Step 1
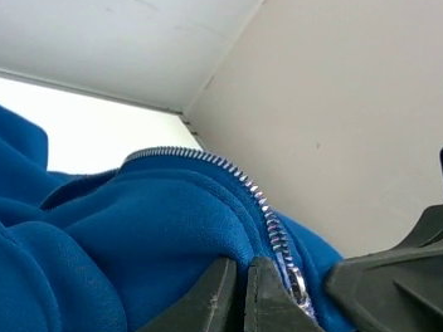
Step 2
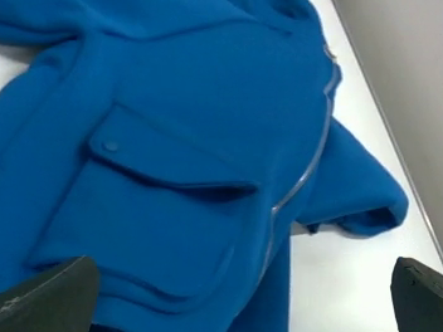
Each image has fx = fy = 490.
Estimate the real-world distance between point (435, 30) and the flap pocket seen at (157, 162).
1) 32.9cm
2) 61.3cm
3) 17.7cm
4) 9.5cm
2
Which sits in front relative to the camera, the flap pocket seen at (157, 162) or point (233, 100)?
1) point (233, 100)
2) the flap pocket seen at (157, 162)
2
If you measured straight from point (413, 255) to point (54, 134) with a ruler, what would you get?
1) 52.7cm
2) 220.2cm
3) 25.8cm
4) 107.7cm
1
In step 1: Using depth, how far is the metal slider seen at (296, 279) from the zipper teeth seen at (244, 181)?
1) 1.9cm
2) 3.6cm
2
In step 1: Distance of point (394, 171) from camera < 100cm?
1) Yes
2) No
1
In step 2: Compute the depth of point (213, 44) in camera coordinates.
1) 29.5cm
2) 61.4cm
2
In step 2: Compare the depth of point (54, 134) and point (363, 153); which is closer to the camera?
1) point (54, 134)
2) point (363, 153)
1
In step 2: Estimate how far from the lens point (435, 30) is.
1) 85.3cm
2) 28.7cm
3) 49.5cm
1
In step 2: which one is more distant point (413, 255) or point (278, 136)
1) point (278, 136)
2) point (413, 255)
2
